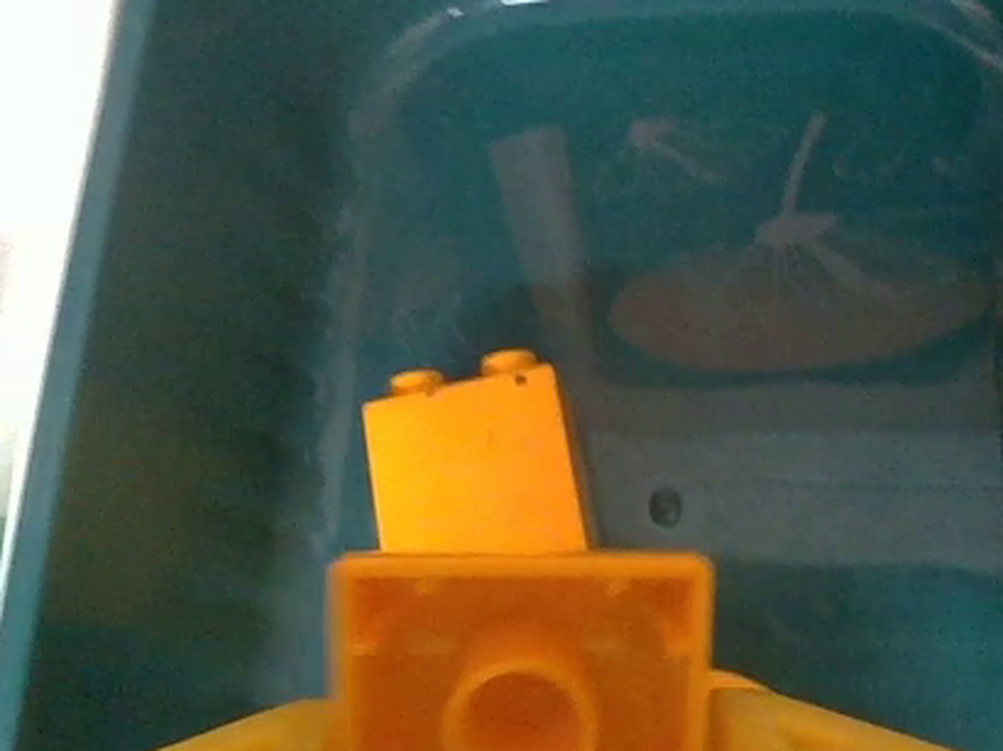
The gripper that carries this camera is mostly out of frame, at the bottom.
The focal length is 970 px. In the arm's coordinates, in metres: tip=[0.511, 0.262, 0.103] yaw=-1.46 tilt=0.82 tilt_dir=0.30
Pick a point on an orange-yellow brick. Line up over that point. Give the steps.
Orange-yellow brick: pixel (517, 693)
Going straight down, the gripper lands at: (524, 748)
Error right in the picture: about 0.002 m
Error up in the picture: about 0.004 m
Picture right, in the arm's axes = (cos(yaw), sin(yaw)) = (cos(-1.46), sin(-1.46)) = (0.111, -0.994)
Picture up, in the arm's axes = (-sin(yaw), cos(yaw)) = (0.994, 0.111)
Move = error right * picture right + error up * picture up = 0.002 * (0.111, -0.994) + 0.004 * (0.994, 0.111) = (0.004, -0.002) m
Goal = tip + move = (0.511, 0.262) + (0.004, -0.002) = (0.515, 0.260) m
Distance to move = sqrt(0.004^2 + (-0.002)^2) = 0.004 m
Lined up before moving (within 0.02 m)? 0.004 < 0.02, so yes
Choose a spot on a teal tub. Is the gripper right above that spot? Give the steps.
Teal tub: pixel (850, 125)
Going straight down, the gripper lands at: (524, 748)
Error right in the picture: about 0.051 m
Error up in the picture: about 0.110 m
Picture right, in the arm's axes = (cos(yaw), sin(yaw)) = (cos(-1.46), sin(-1.46)) = (0.111, -0.994)
Picture up, in the arm's axes = (-sin(yaw), cos(yaw)) = (0.994, 0.111)
Move = error right * picture right + error up * picture up = 0.051 * (0.111, -0.994) + 0.110 * (0.994, 0.111) = (0.115, -0.038) m
Goal = tip + move = (0.511, 0.262) + (0.115, -0.038) = (0.626, 0.224) m
Distance to move = sqrt(0.115^2 + (-0.038)^2) = 0.121 m
Lined up (within 0.02 m)? 0.121 >= 0.02, so no
